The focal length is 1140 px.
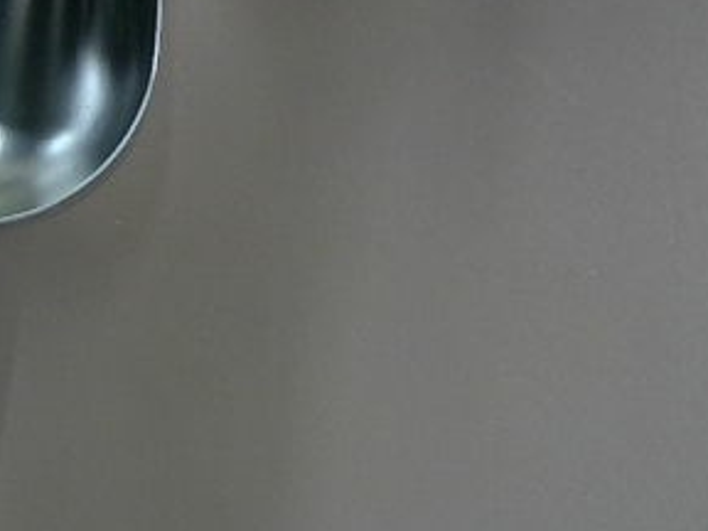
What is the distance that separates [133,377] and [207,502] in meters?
0.044

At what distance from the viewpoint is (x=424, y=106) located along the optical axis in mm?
340

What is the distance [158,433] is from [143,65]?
0.373ft

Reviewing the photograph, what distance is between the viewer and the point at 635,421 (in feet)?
1.139

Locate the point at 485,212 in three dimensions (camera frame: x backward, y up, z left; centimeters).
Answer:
(-34.3, 1.6, -4.0)

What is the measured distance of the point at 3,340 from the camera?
35.6cm

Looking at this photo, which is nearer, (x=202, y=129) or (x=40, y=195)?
(x=40, y=195)

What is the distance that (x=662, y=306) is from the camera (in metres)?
0.343

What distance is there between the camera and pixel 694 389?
345 mm

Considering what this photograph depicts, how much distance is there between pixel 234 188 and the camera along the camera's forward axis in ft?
1.136

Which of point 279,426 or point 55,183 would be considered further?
point 279,426

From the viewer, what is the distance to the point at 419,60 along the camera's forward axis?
338 millimetres

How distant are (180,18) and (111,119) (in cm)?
4.3

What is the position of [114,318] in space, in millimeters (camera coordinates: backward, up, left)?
(-353, -16, 73)

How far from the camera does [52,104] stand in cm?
32.4

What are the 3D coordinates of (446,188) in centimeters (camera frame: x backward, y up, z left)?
(-34.2, 2.3, -2.8)

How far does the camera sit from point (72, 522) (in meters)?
0.361

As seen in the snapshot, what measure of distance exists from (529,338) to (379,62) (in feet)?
0.311

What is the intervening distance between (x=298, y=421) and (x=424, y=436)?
0.038m

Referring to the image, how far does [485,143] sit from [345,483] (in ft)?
0.366
